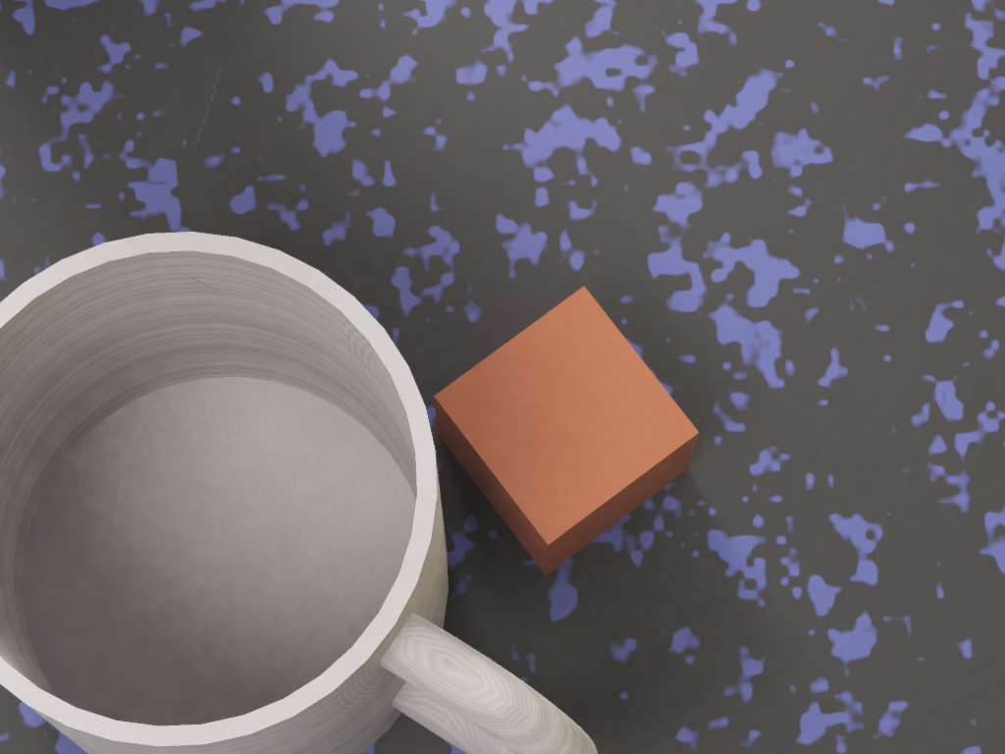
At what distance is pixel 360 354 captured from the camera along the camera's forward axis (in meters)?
0.498

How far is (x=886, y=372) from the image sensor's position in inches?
22.47

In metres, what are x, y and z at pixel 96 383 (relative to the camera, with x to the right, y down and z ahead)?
(-0.070, 0.001, 0.542)

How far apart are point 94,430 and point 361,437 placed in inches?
1.90

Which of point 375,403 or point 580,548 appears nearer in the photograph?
point 375,403

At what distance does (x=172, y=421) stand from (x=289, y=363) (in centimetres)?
3.0

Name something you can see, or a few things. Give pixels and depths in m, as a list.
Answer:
- cube [564, 430]: 0.535 m

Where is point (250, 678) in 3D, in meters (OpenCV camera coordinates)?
(-0.045, 0.053, 0.555)

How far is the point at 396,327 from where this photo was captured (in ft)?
1.880

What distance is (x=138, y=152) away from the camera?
22.85 inches

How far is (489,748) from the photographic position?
1.729 feet

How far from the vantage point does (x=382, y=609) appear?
1.539 ft

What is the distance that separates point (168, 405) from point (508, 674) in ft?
0.367

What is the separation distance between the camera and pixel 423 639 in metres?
0.480

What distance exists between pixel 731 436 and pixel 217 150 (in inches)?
4.28

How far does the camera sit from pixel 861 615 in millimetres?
561

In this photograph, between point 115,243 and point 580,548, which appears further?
point 580,548

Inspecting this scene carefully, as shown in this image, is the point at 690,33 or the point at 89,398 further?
the point at 690,33
